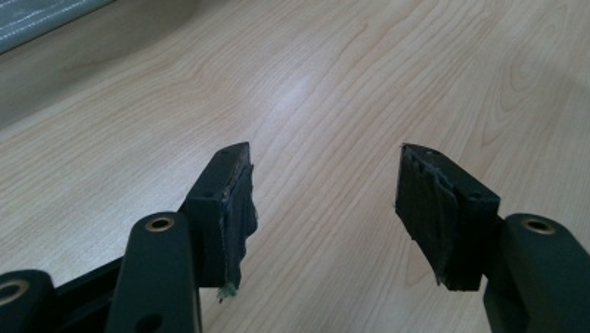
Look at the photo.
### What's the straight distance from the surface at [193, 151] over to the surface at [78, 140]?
About 5.8 cm.

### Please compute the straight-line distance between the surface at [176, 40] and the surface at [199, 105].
About 4.9 cm.

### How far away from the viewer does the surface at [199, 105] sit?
About 19.0 cm.

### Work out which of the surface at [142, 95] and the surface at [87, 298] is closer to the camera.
The surface at [87, 298].

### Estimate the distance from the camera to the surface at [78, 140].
About 16.5 cm.

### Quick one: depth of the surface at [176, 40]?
About 20.2 cm.

